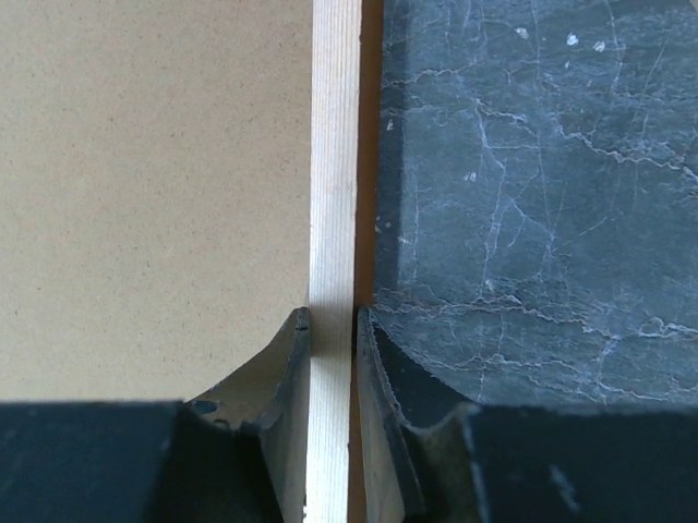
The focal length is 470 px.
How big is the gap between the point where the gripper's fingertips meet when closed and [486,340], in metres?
0.048

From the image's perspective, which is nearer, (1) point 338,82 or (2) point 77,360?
(1) point 338,82

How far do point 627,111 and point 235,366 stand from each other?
0.151 m

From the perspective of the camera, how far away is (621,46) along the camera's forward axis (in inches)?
4.97

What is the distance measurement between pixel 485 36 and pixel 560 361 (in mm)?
99

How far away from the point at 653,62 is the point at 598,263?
55 millimetres

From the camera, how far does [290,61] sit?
0.158 metres

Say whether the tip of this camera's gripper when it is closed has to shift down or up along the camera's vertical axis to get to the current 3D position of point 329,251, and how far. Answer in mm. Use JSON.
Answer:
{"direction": "up", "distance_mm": 21}

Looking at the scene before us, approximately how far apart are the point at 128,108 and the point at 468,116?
130mm

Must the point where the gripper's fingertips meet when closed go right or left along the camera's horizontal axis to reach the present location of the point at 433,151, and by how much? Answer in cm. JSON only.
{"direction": "right", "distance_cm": 3.1}

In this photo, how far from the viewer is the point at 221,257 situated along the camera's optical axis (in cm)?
17.8

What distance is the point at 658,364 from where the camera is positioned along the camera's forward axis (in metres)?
0.134

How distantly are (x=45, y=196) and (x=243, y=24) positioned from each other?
0.386 feet

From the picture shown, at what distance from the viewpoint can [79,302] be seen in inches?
8.06

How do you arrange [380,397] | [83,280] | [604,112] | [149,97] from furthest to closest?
[83,280]
[149,97]
[604,112]
[380,397]

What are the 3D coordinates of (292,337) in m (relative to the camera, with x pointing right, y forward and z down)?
(-0.014, 0.113, 0.018)

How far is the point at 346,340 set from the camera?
145 mm

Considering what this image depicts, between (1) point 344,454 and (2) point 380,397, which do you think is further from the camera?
(1) point 344,454

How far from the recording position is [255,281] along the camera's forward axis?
0.571ft

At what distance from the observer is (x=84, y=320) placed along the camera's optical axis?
20.5 cm

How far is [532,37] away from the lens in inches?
5.25

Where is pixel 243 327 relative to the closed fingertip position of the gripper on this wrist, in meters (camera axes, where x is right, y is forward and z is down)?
(-0.035, 0.024, 0.007)

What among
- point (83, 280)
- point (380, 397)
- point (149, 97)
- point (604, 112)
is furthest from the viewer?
point (83, 280)

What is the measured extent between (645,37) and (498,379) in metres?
0.104

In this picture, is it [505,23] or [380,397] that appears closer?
[380,397]

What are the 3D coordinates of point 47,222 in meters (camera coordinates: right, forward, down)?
(-0.133, 0.204, -0.017)

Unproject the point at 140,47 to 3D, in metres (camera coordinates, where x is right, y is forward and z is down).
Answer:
(-0.080, 0.177, -0.082)
